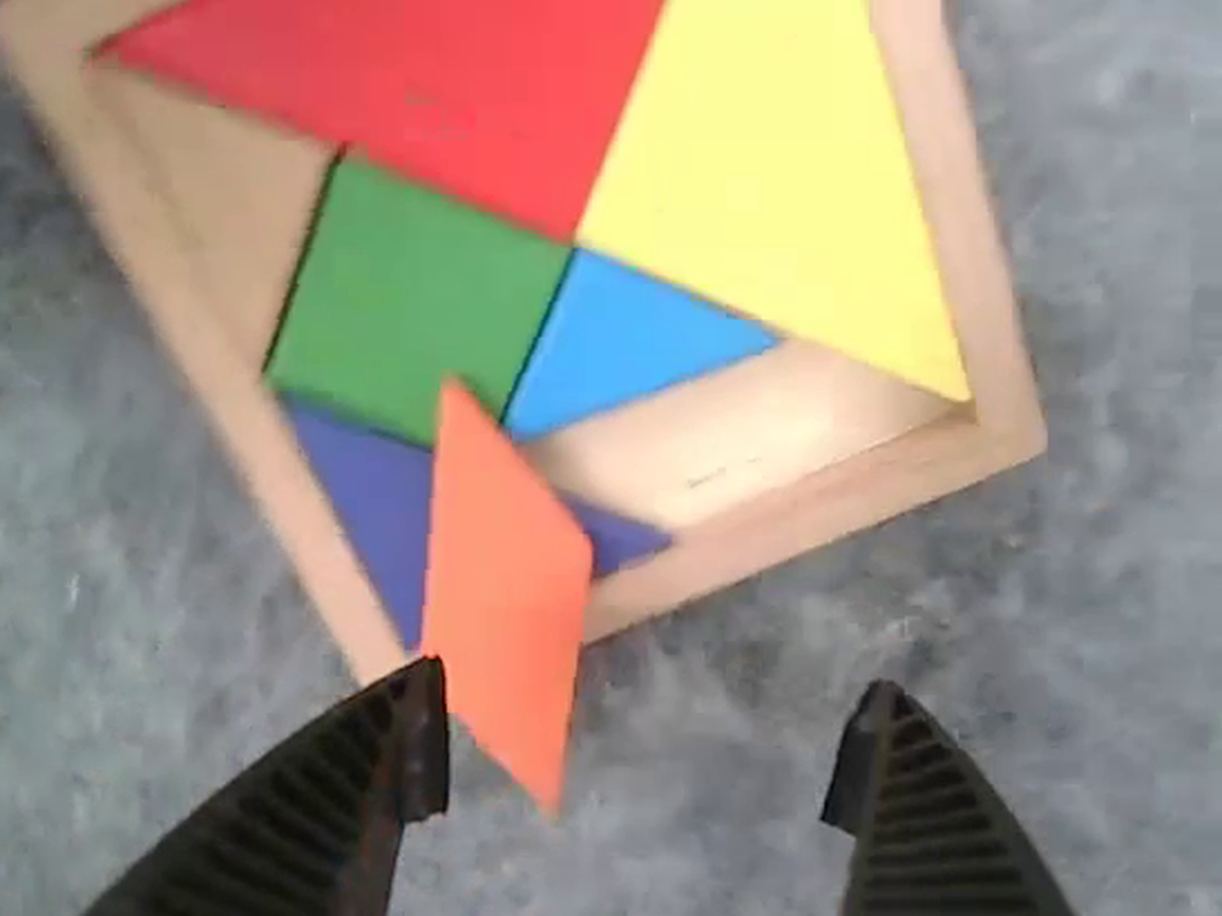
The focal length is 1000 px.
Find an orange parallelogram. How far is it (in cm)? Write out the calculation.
Pixel: (508, 588)
Edges: (425, 591), (585, 604)
Apparent size = sqrt((585 - 425)^2 + (604 - 591)^2) = 161 px
True size: about 2.5 cm
Depth = focal length * true size / apparent size = 1000 * 2.5 / 161 = 15.5 cm
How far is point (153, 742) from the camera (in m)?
0.178
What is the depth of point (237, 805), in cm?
9.9
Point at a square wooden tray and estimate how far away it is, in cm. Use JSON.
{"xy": [993, 334], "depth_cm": 15.7}
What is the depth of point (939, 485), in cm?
16.6
